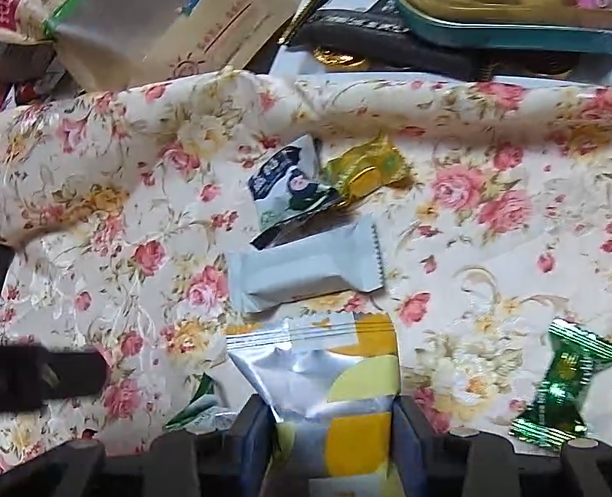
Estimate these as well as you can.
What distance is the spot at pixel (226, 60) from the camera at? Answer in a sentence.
It's about 33 centimeters away.
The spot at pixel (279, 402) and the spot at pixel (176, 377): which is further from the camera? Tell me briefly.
Farther: the spot at pixel (176, 377)
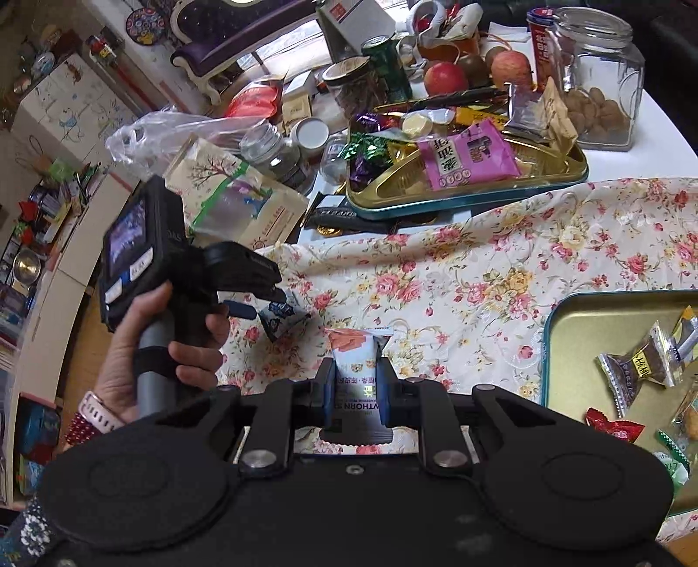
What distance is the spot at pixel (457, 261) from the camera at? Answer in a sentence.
It's about 35 centimeters away.
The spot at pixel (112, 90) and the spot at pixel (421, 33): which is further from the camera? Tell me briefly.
Farther: the spot at pixel (112, 90)
